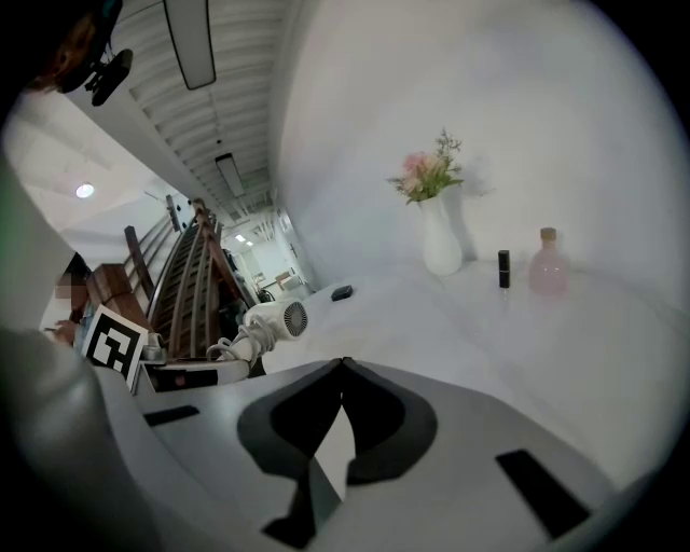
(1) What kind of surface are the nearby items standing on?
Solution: They are standing on a smooth white tabletop.
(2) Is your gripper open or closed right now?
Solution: My gripper looks closed, with the tips of its jaws meeting.
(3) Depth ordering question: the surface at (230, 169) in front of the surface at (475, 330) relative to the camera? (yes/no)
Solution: No
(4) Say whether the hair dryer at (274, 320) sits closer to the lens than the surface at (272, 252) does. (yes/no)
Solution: Yes
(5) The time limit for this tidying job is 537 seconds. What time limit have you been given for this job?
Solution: The time limit for this job is 537 seconds.
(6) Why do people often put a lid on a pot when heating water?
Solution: A lid keeps heat and steam in, so the water boils sooner.
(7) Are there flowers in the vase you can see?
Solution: Yes, there are.
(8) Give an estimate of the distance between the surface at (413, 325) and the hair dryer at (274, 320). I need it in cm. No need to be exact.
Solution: 24 cm
